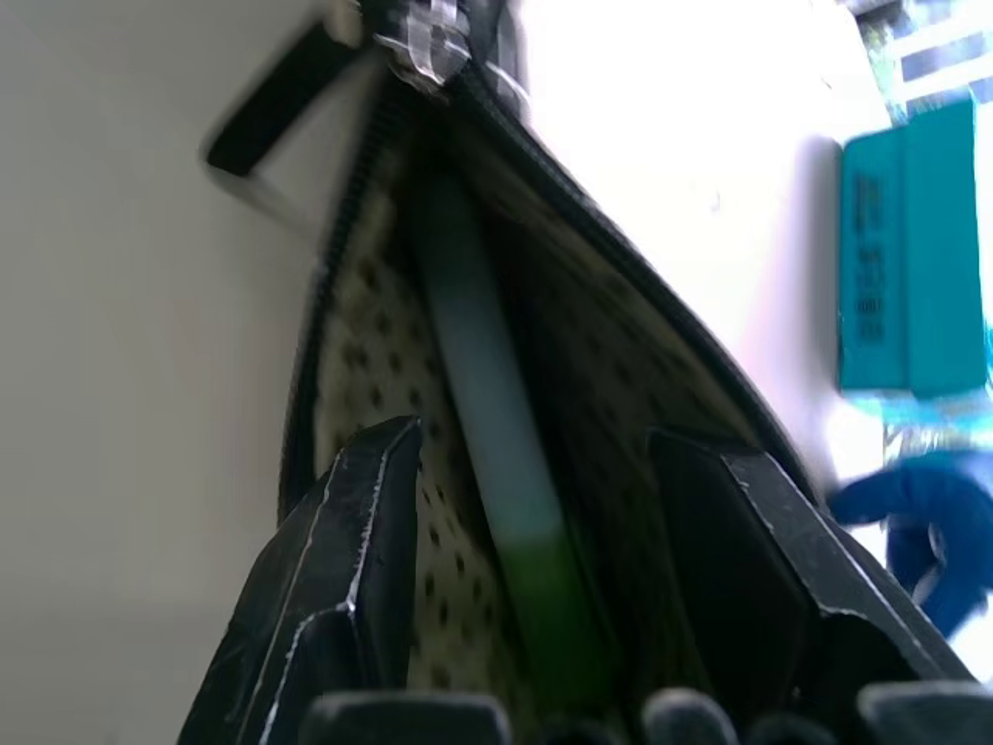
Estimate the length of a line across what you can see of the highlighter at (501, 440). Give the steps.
Real size: about 1.6 cm
Opposite edges: (469, 450), (537, 431)
Apparent size = sqrt((537 - 469)^2 + (450 - 431)^2) = 71 px
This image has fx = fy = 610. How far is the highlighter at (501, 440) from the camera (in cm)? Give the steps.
Distance = focal length * real size / apparent size = 610 * 1.6 / 71 = 13.7 cm
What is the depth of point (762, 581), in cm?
6.4
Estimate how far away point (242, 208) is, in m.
0.122
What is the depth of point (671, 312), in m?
0.090
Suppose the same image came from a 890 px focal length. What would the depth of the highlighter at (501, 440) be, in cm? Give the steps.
Distance = focal length * real size / apparent size = 890 * 1.6 / 71 = 20.1 cm
